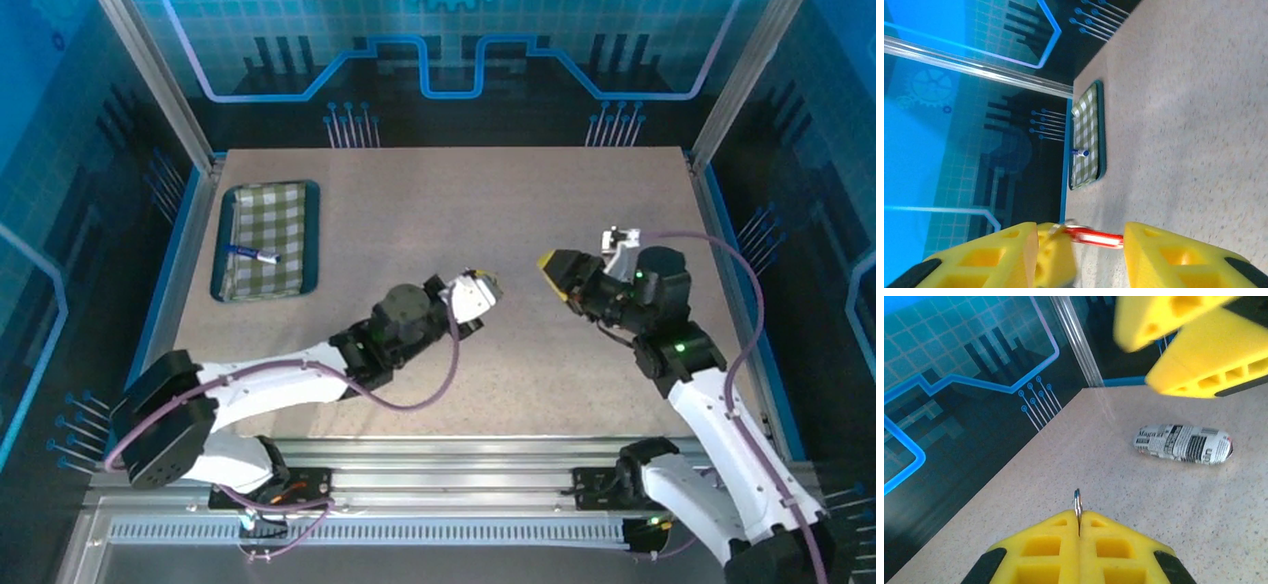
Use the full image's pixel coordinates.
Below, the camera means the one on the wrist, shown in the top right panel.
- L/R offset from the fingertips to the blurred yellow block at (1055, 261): 1.6 cm left
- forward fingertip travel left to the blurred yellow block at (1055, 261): 4.1 cm
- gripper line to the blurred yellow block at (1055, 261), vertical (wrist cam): 6.9 cm down
